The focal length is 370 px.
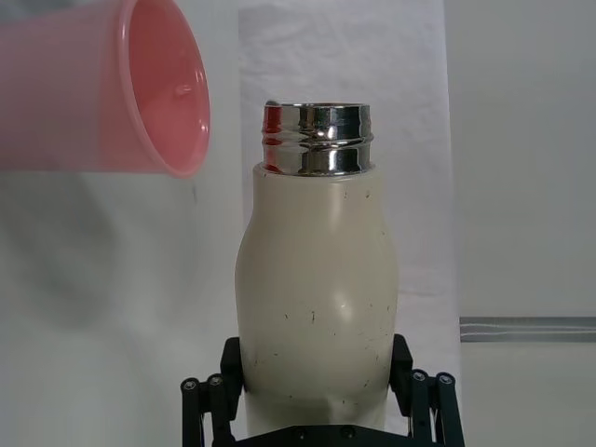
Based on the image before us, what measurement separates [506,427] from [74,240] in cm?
87.1

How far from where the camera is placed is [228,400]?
0.474ft

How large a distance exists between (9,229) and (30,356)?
58 millimetres

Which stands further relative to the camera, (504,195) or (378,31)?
(504,195)

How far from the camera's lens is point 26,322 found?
0.541 feet

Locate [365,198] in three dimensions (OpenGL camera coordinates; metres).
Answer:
(0.021, 0.010, -0.120)

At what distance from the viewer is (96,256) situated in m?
0.213

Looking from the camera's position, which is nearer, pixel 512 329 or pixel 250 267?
pixel 250 267

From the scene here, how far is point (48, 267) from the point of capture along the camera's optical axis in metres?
0.179

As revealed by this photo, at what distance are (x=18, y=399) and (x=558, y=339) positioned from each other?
2.904 feet

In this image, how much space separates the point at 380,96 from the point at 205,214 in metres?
0.340

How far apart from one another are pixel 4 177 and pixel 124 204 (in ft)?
0.286

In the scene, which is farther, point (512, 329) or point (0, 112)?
point (512, 329)

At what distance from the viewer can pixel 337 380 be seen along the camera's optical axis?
0.133 m

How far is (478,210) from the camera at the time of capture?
77.1 centimetres

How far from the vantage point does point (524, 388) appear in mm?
745

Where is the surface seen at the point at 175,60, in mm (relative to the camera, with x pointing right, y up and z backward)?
(-54, 73, -156)

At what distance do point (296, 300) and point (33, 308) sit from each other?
0.132 meters

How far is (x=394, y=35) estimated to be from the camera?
560 mm

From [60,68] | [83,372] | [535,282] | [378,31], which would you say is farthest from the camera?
[535,282]

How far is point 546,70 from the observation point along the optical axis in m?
0.749

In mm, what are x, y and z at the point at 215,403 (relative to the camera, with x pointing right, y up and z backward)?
(-33, -67, -141)

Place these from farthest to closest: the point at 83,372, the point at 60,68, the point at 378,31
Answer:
the point at 378,31 → the point at 83,372 → the point at 60,68
